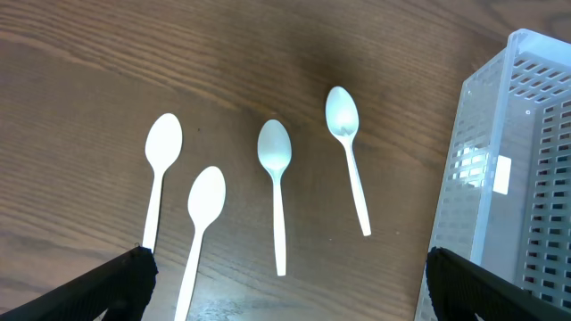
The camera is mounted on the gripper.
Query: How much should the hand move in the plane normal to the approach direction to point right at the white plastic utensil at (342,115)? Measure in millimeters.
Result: To line the gripper up with the white plastic utensil at (342,115) in its own frame, it should move 62 mm right and 26 mm down.
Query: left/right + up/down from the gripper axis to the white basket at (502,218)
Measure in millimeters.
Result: Aligning the claw with the white basket at (502,218) in the end effector's frame takes 250 mm right and 134 mm down.
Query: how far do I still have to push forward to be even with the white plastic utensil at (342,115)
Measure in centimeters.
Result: 24.7 cm more.
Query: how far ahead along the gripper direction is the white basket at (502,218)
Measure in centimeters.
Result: 19.9 cm in the pointing direction.
